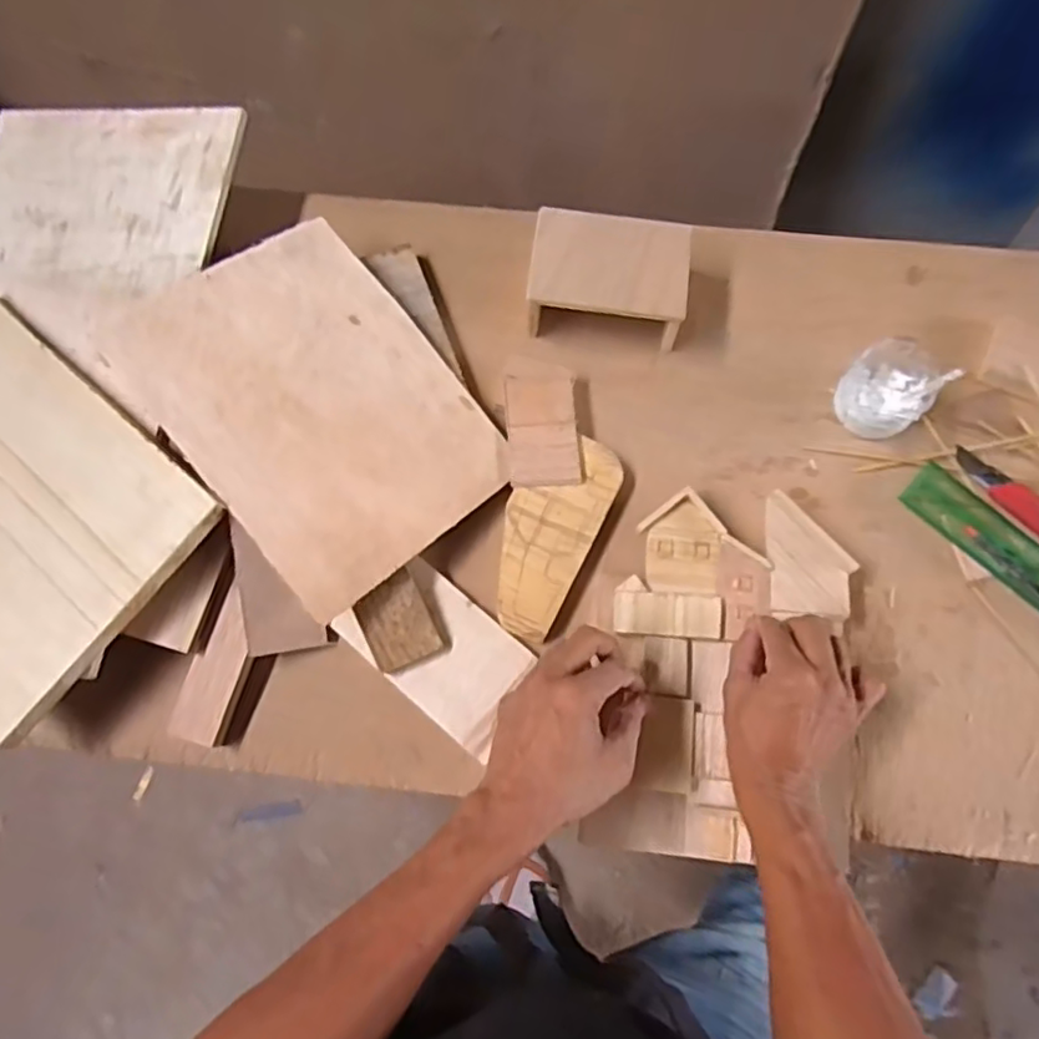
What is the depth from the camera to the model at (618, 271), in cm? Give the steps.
Edge pixels: (528, 270), (688, 289)
Real size across the view ≈ 14.1 cm
Size in the image = √((688 - 528)² + (289 - 270)²) = 161 px
Focal length ≈ 720 px
Depth = focal length · real size / size in the image = 720 · 14.1 / 161 = 63.1 cm
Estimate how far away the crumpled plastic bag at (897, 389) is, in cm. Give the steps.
Edge pixels: (924, 350), (846, 430)
Real size across the view ≈ 9.3 cm
Size in the image = √((924 - 846)² + (430 - 350)²) = 112 px
Depth = focal length · real size / size in the image = 720 · 9.3 / 112 = 59.8 cm
